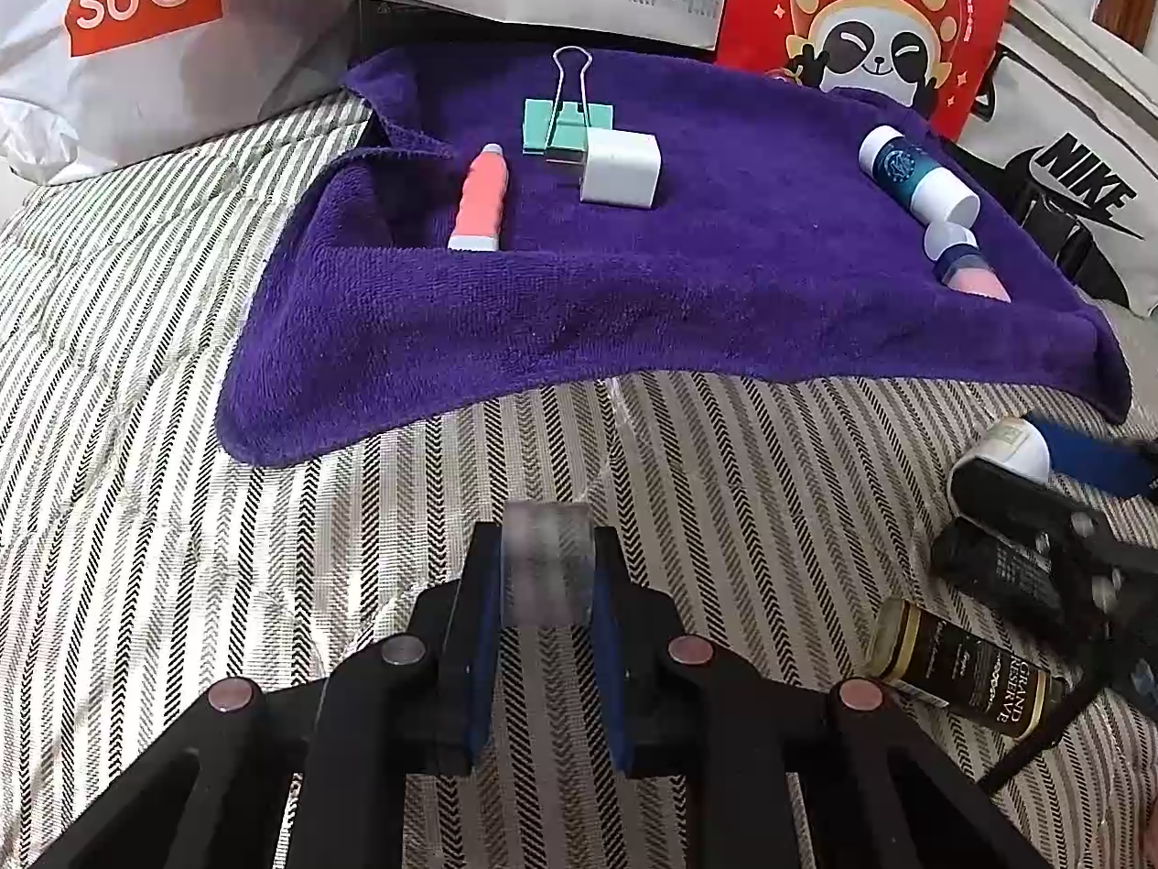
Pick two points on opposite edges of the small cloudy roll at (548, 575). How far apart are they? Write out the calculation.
True span ≈ 2.8 cm
Edge pixels: (548, 502), (548, 627)
Span in the image = 627 - 502 = 125 px
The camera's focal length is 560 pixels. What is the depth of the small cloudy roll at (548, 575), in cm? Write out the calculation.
Distance from the camera = focal length · true span / span in the image = 560 · 2.8 / 125 = 12.5 cm
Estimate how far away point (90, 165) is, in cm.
22.4
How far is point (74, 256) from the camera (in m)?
0.19
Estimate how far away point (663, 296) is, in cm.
14.3
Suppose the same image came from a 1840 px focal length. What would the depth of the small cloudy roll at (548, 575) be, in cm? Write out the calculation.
Distance from the camera = focal length · true span / span in the image = 1840 · 2.8 / 125 = 41.2 cm
